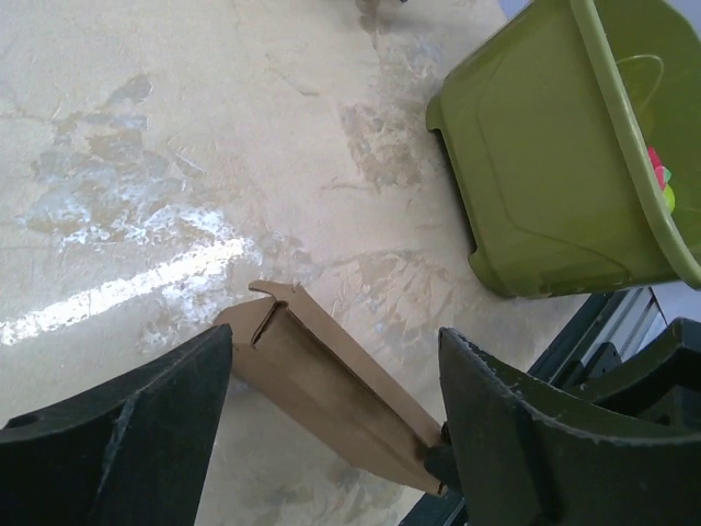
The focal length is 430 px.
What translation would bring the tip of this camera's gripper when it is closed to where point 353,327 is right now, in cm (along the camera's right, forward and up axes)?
(0.5, 16.1, -1.9)

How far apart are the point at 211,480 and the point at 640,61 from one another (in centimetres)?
66.9

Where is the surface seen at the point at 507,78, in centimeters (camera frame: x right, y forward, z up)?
(11.9, 33.6, 14.9)

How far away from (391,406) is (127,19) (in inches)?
10.98

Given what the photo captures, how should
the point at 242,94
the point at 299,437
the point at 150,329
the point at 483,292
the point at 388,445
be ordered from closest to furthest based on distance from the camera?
1. the point at 388,445
2. the point at 150,329
3. the point at 299,437
4. the point at 242,94
5. the point at 483,292

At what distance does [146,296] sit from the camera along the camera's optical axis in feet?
0.761

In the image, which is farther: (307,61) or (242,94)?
(307,61)

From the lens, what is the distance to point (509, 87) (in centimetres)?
33.6

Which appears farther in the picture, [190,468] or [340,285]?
[340,285]

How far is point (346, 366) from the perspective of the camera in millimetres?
190

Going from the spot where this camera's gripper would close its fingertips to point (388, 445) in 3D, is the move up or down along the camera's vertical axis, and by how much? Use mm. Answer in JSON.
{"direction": "down", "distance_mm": 62}

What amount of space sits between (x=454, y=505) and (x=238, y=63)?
0.368 metres

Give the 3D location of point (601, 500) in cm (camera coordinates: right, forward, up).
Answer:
(3.2, 5.6, -3.1)

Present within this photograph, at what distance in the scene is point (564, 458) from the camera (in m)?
0.061

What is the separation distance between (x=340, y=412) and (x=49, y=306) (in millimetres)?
149

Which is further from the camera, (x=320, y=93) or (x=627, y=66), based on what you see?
(x=627, y=66)

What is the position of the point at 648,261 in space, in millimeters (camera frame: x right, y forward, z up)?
(197, 286, 4)

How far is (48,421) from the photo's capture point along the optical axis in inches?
2.78

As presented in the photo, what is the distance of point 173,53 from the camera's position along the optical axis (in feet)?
0.907

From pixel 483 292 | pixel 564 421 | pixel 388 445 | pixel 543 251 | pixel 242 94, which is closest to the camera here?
pixel 564 421

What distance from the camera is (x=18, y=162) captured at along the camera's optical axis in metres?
0.211

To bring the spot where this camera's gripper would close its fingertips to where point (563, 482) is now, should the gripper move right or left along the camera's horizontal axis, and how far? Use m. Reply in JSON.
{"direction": "right", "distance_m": 0.038}

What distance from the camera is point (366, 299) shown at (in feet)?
1.058

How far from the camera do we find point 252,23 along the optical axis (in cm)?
32.1

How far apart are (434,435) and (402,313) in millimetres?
134

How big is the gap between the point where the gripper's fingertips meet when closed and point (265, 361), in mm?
53

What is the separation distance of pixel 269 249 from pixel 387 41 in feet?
0.863
